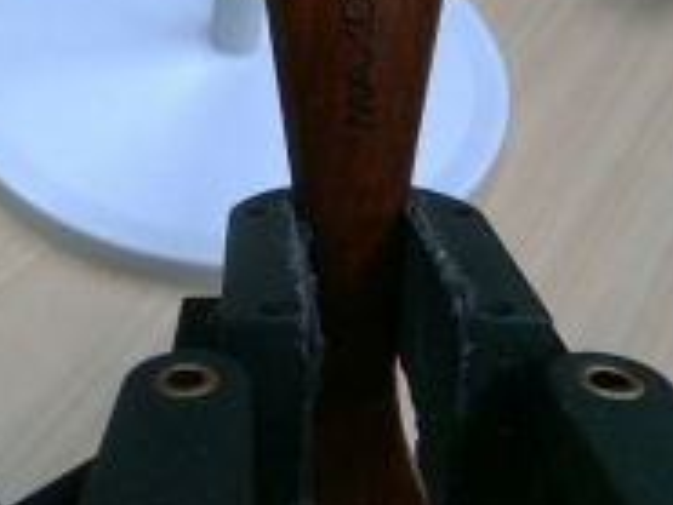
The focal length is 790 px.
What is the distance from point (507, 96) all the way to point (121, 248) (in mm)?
159

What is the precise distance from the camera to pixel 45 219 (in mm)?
231

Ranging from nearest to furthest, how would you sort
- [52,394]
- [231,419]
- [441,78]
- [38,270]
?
[231,419], [52,394], [38,270], [441,78]

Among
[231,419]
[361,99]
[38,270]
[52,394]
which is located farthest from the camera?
[38,270]

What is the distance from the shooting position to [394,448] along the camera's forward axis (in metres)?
0.101

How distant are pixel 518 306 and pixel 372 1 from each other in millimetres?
37

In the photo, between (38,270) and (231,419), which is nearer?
(231,419)

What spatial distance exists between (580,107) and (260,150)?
0.140 m

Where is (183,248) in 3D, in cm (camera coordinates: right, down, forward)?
(-4.6, -0.1, 23.2)

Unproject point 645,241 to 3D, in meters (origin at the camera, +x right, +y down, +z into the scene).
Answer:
(0.108, -0.004, 0.285)

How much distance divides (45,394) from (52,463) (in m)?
0.019

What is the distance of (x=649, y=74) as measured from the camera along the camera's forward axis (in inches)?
13.63

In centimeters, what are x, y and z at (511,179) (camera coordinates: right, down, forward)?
(6.3, -2.7, 29.1)

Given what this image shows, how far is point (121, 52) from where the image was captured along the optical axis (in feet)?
0.917

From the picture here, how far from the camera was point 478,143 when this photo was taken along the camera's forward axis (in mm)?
284

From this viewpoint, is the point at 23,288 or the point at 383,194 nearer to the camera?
the point at 383,194

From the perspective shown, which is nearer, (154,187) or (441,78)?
(154,187)

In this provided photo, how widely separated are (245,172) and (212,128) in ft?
0.073

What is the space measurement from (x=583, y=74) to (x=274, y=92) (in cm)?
14.0

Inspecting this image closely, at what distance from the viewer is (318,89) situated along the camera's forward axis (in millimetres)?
89

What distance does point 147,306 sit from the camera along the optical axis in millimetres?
230

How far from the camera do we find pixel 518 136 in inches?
12.03

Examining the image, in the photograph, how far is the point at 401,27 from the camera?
3.46 inches
